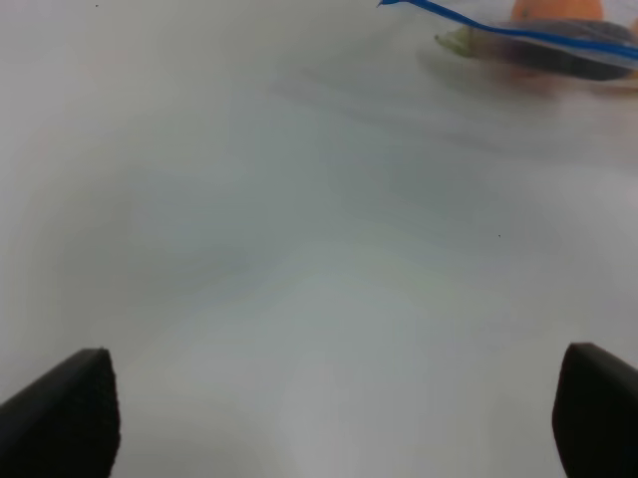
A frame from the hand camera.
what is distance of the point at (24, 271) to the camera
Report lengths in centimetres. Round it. 44
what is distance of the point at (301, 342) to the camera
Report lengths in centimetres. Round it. 42
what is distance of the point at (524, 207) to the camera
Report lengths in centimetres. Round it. 51
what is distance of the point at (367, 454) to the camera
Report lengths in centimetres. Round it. 38
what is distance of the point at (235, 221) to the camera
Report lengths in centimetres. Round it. 48
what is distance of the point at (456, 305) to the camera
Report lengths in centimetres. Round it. 45
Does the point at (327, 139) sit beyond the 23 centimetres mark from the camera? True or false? True
